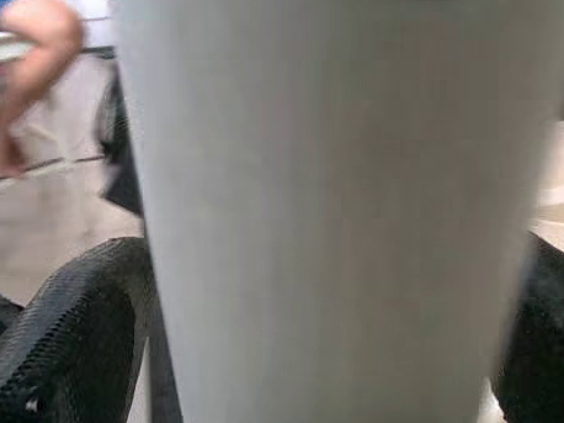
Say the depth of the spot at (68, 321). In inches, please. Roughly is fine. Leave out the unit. 3
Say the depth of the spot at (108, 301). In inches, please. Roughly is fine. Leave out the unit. 3
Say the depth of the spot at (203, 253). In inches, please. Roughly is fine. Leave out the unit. 2
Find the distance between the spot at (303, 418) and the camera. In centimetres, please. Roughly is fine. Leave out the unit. 6
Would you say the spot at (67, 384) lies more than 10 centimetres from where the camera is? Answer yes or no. No
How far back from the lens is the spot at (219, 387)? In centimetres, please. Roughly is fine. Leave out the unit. 6
